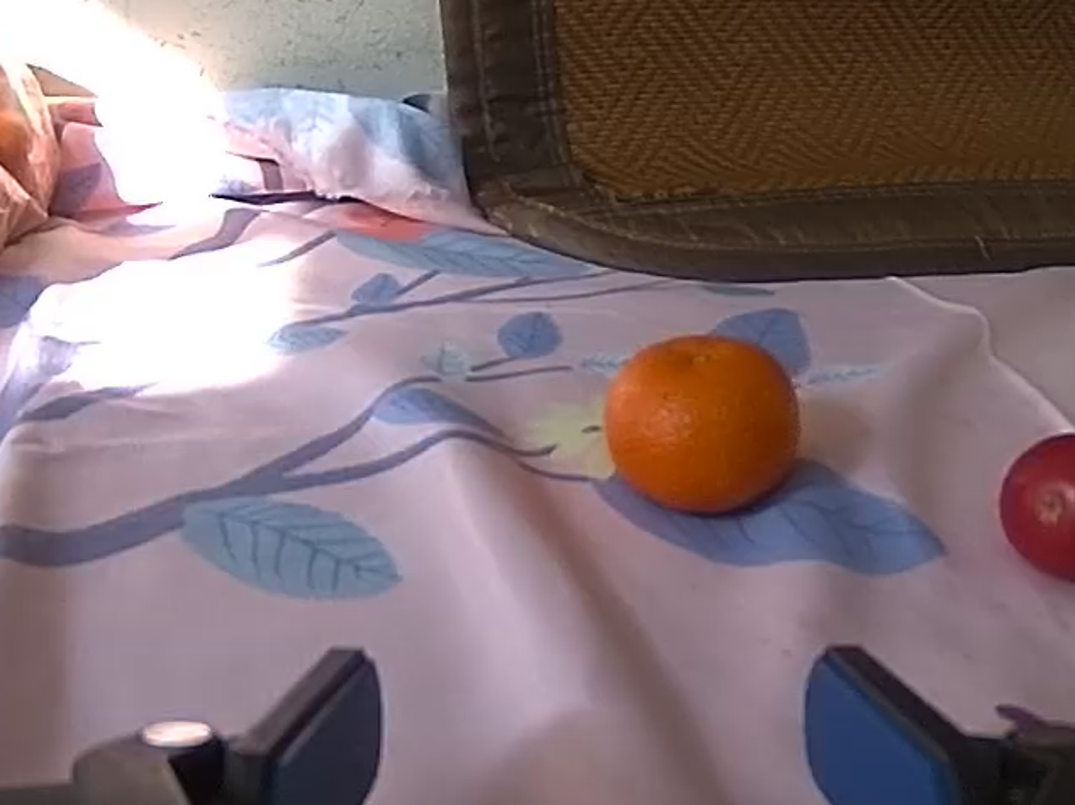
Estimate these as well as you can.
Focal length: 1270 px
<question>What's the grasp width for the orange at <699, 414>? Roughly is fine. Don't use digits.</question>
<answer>Four centimetres</answer>
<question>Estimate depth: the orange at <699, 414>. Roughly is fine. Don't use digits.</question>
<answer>Twenty-four centimetres</answer>
